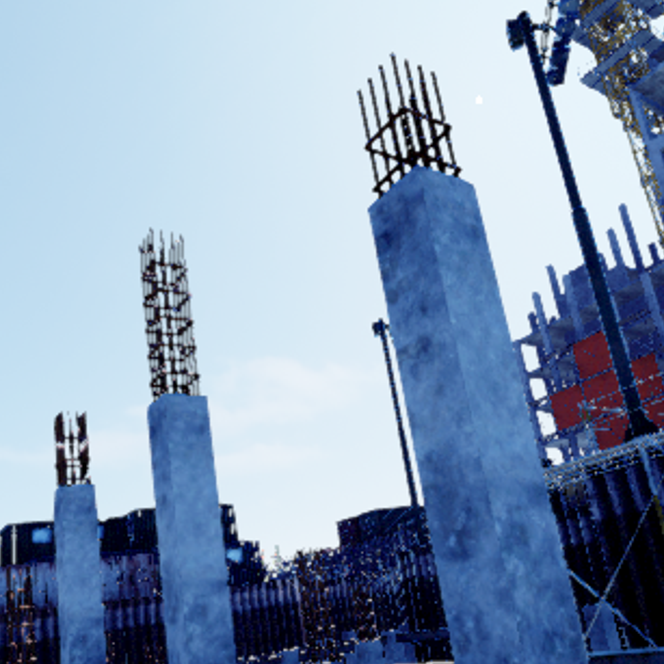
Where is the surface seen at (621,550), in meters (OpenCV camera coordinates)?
(5.94, 4.50, 13.48)

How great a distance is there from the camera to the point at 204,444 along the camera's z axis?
29.3 ft

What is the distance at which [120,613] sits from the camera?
30.4m

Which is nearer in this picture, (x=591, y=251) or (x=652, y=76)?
(x=591, y=251)

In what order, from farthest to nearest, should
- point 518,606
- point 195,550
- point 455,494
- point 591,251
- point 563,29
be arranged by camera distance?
point 563,29 > point 591,251 > point 195,550 > point 455,494 > point 518,606

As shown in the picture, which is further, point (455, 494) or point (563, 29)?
point (563, 29)

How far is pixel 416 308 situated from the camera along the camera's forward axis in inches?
201

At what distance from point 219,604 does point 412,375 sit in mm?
4711

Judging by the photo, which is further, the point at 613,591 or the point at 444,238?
the point at 613,591

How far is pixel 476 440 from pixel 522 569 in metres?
0.88

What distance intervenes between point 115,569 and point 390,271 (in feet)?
107

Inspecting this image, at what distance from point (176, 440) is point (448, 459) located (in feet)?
16.3

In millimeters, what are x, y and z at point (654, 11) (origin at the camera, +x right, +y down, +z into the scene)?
(25713, -24821, 58011)

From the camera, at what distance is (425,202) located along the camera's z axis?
17.0 feet

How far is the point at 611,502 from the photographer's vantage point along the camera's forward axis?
13.8 metres

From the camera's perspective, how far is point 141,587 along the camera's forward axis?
33839mm

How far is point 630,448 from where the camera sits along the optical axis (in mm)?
11796

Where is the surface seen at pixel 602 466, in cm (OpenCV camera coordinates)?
(559, 281, 1382)

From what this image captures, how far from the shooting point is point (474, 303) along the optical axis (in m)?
5.03

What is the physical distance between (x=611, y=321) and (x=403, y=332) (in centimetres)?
1144

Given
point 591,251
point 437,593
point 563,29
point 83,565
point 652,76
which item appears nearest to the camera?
point 83,565

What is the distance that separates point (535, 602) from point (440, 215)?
2794 millimetres

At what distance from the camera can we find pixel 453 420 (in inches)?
183
